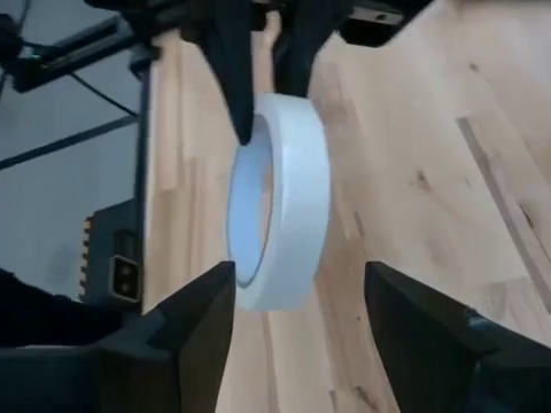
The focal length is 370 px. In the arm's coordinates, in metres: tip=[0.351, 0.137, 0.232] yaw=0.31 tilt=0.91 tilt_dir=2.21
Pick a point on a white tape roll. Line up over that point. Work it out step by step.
White tape roll: at (276, 269)
Going straight down, the gripper lands at: (389, 355)
Offset right in the picture ≈ -0.018 m
Offset up in the picture ≈ 0.011 m
Picture right, in the arm's axes = (cos(yaw), sin(yaw)) = (cos(0.31), sin(0.31)) = (0.952, 0.305)
Picture up, in the arm's axes = (-sin(yaw), cos(yaw)) = (-0.305, 0.952)
Move = offset right · picture right + offset up · picture up = -0.018 · (0.952, 0.305) + 0.011 · (-0.305, 0.952) = (-0.020, 0.005) m
New position = tip + move = (0.351, 0.137) + (-0.020, 0.005) = (0.331, 0.142) m
Length of the move = √((-0.020)² + 0.005²) = 0.021 m
Lined up before moving (within 0.02 m)? 0.021 ≥ 0.02, so no
